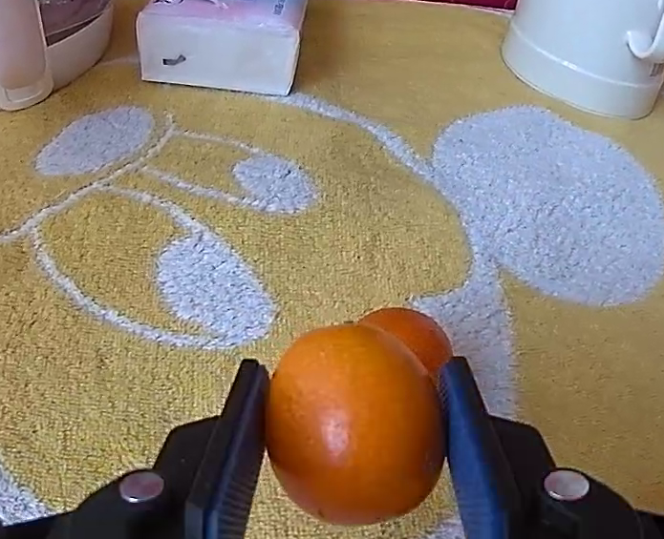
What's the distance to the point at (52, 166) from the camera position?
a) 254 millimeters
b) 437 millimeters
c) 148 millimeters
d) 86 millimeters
a)
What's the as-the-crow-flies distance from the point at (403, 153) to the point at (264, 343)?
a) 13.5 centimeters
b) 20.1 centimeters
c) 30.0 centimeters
a)
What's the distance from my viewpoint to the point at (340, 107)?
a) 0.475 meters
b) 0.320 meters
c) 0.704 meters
b)
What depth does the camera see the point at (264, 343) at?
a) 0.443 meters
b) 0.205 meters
b)
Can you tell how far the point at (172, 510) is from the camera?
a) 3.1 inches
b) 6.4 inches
a)
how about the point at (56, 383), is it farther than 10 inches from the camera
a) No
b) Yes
a)
